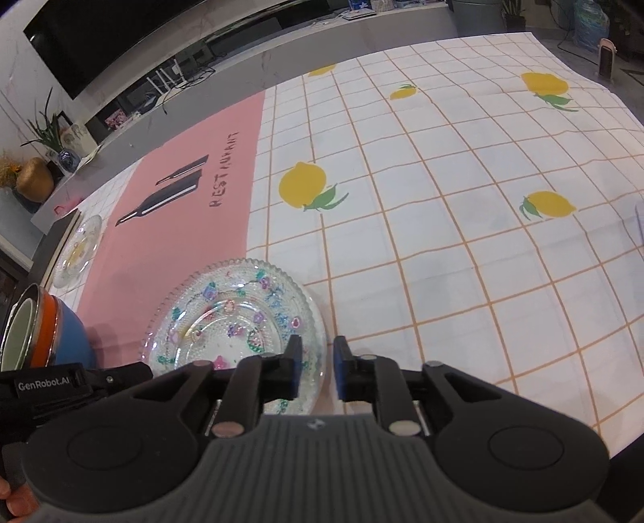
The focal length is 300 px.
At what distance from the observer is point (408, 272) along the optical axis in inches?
7.49

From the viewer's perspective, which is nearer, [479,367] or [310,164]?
[479,367]

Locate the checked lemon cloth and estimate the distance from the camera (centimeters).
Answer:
(443, 221), 20.1 centimeters

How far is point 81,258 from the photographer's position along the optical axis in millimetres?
382

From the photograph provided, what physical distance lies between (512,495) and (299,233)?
0.225m

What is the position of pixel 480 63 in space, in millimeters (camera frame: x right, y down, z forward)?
(235, -300, 311)

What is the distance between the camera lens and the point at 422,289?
18.1 centimetres

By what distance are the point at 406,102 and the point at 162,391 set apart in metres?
0.350

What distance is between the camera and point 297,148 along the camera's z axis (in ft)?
1.017

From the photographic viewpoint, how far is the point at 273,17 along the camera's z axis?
1.136m

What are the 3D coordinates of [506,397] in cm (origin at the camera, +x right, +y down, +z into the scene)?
(4.7, 3.2, 6.0)

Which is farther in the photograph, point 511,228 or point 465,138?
point 465,138

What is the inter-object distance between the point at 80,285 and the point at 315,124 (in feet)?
1.298

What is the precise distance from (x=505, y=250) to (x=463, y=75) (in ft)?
0.936

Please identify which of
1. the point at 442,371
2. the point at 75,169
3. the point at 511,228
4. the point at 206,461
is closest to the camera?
the point at 206,461

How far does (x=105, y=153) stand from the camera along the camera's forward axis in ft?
4.306

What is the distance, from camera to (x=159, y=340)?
0.695ft

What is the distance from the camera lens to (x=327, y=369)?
160mm
